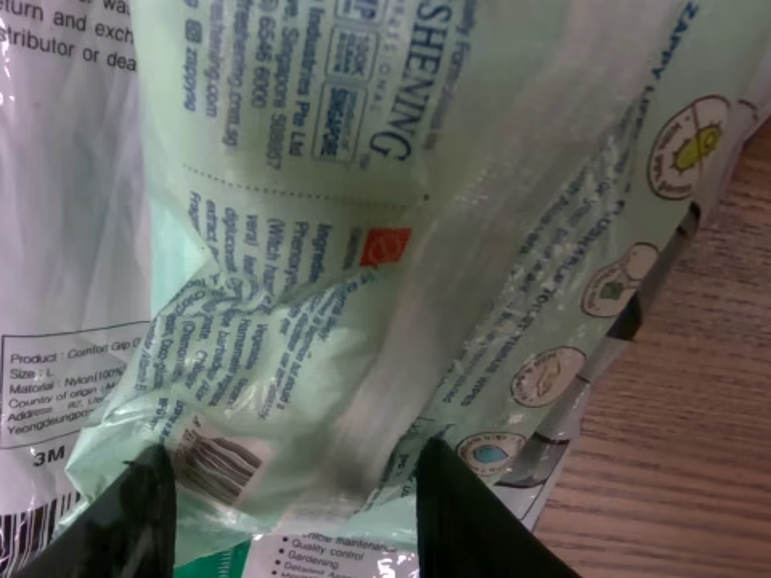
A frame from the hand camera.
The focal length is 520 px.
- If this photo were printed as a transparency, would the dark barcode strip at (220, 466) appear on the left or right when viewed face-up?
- Left
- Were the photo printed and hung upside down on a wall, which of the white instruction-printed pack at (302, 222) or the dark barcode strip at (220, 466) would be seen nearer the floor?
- The white instruction-printed pack
